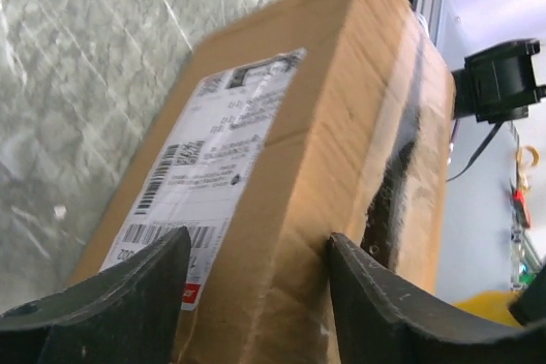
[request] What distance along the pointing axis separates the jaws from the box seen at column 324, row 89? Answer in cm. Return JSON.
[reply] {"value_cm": 5.1}
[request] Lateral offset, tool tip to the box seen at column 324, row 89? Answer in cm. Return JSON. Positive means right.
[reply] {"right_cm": 2.5}
